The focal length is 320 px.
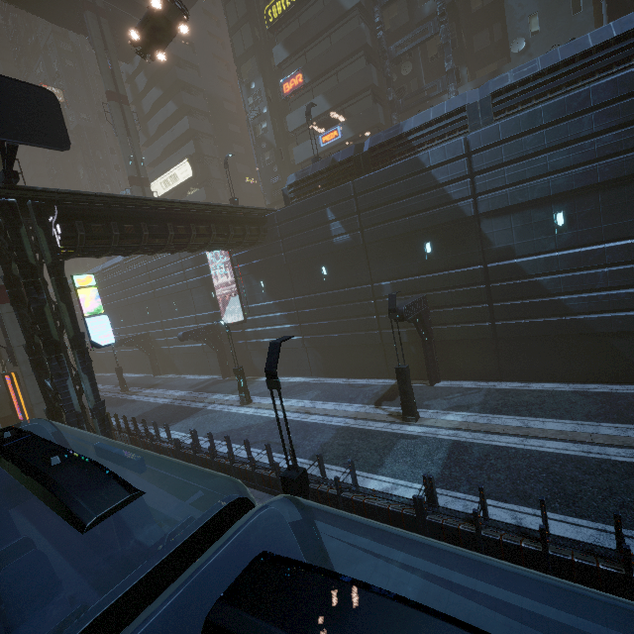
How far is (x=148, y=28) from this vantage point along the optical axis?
61.1ft

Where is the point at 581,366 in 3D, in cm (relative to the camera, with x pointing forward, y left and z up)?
(1406, -1171, -218)

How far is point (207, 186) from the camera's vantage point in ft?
142

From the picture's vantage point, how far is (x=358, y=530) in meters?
8.66

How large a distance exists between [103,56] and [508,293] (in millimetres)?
46051

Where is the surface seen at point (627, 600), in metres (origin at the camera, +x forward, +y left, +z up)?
(5.66, -5.55, -5.07)

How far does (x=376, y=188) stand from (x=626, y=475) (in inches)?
603

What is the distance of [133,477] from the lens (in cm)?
1398

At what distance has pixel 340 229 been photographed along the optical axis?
19.0 meters

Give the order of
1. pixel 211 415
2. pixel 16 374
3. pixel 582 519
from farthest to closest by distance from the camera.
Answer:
pixel 16 374
pixel 211 415
pixel 582 519

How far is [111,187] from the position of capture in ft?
197

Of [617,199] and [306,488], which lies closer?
[306,488]

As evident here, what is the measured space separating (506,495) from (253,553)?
871 cm

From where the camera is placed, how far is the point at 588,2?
20.0 metres

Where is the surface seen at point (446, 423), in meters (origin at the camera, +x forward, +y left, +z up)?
(13.10, -5.34, -4.40)

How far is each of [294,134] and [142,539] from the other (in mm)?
33289

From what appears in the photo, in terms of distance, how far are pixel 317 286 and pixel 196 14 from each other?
4842 centimetres

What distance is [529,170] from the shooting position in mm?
13453

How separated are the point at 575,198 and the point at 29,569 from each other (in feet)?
61.0

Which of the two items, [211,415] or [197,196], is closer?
[211,415]

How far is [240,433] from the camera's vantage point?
16.2 metres

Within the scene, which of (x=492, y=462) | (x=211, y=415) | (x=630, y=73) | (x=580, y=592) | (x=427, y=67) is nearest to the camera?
(x=580, y=592)
